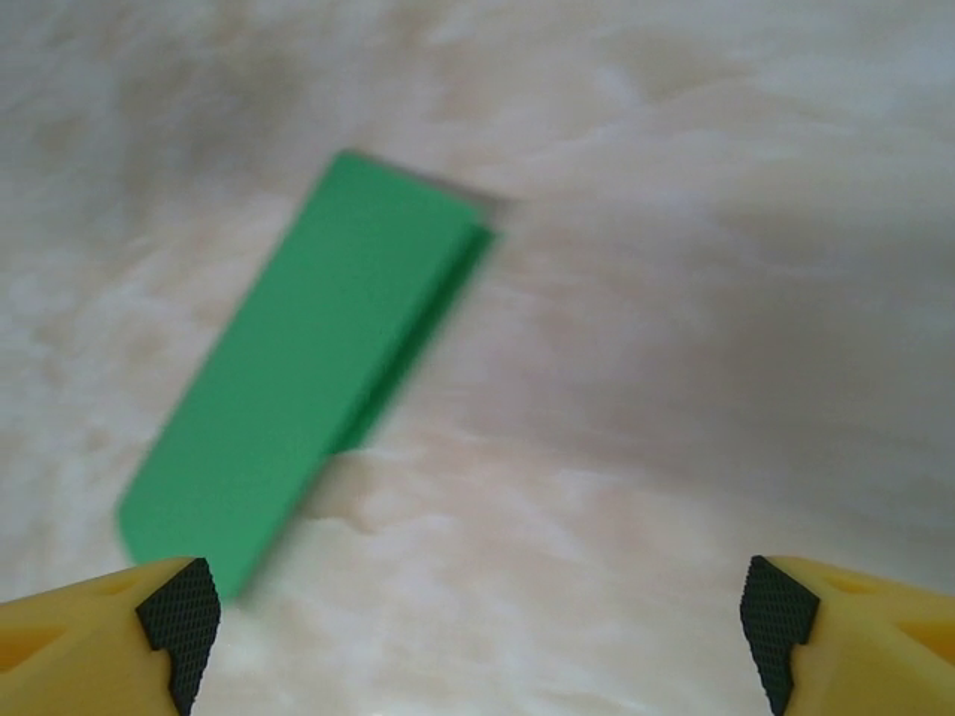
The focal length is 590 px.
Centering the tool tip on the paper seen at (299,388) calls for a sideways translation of 7.1cm to the left.
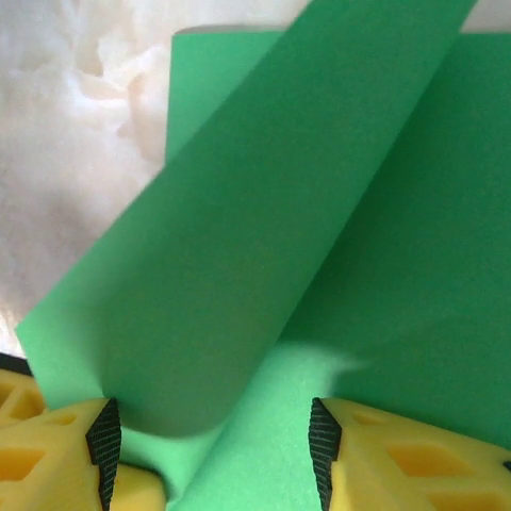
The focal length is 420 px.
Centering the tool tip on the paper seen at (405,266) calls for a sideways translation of 3.5cm to the right.
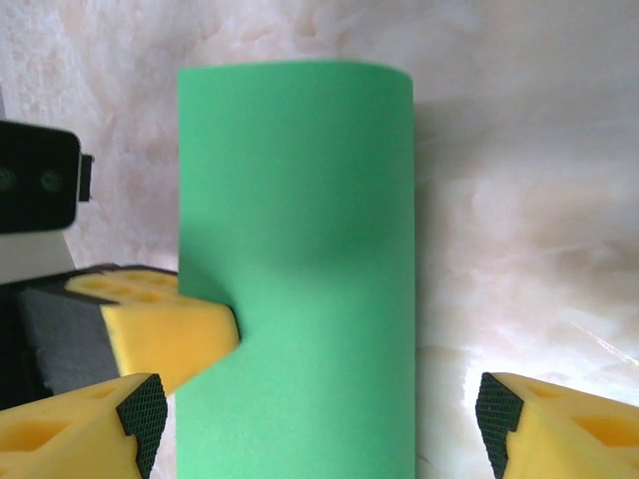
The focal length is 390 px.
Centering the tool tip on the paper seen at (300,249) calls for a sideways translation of 0.6cm to the left.
